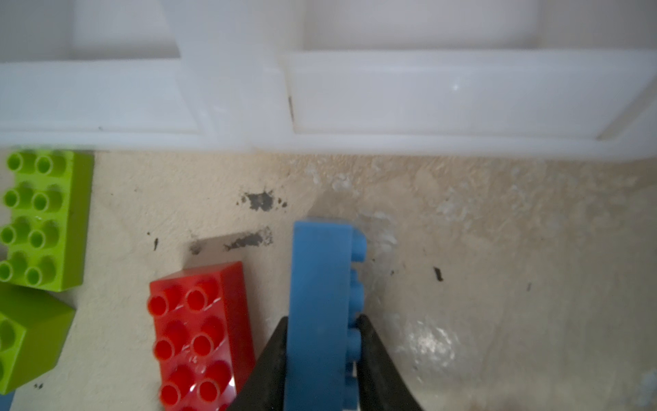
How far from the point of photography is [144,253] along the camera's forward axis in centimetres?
11.5

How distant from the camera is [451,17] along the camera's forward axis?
0.325 ft

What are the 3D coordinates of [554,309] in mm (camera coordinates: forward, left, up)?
(96, -95, -42)

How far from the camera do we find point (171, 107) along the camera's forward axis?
72 millimetres

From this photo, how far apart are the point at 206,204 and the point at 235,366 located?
67 mm

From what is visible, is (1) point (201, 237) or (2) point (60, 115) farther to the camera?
(1) point (201, 237)

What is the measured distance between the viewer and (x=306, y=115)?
0.067 m

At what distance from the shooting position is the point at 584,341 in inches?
3.72

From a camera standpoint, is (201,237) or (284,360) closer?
(284,360)

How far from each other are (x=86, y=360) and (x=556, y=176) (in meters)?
0.236

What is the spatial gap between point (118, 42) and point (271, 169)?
0.094 meters

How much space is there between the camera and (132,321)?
0.116m

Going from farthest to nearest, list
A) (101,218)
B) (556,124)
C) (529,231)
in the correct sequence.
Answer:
(101,218)
(529,231)
(556,124)

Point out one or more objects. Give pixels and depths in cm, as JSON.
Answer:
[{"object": "blue studded plastic brick", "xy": [320, 266], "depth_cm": 7.6}, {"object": "red studded brick", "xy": [199, 331], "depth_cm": 9.0}]

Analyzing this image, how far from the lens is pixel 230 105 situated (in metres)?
0.067

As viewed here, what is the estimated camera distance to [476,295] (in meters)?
0.099

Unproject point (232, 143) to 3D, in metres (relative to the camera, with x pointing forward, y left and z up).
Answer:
(0.077, 0.031, 0.019)

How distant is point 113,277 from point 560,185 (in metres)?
0.211
